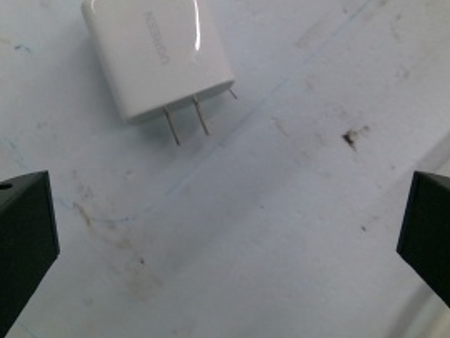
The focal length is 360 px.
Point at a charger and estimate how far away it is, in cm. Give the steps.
Pixel: (159, 47)
Edges: (107, 81), (219, 39)
Apparent span = sqrt((219 - 107)^2 + (81 - 39)^2) = 120 px
Real span ≈ 4.5 cm
Depth = focal length * real span / apparent span = 360 * 4.5 / 120 = 13.5 cm
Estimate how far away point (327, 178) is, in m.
0.169
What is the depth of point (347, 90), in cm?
16.8
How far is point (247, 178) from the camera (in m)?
0.167
